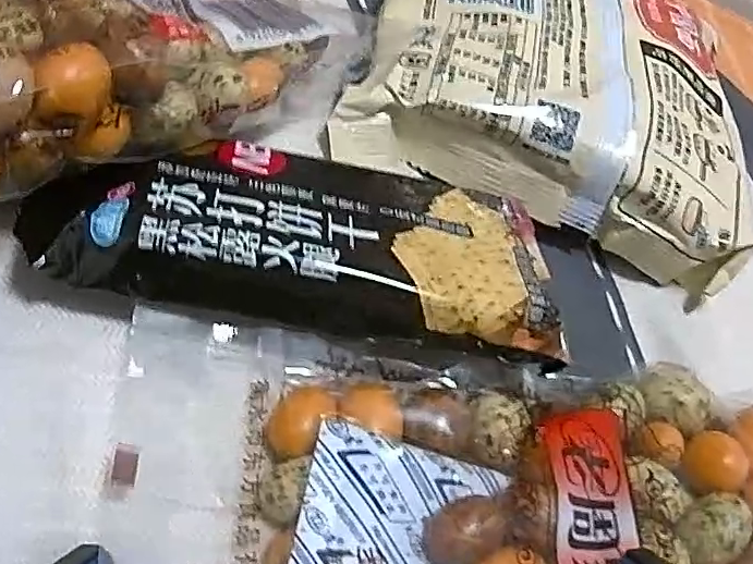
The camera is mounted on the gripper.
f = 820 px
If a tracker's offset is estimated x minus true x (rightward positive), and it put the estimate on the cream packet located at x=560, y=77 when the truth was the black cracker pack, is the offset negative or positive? positive
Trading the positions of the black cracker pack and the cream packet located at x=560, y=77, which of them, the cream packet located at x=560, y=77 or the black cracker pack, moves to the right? the black cracker pack
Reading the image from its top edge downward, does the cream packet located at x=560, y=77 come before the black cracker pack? yes
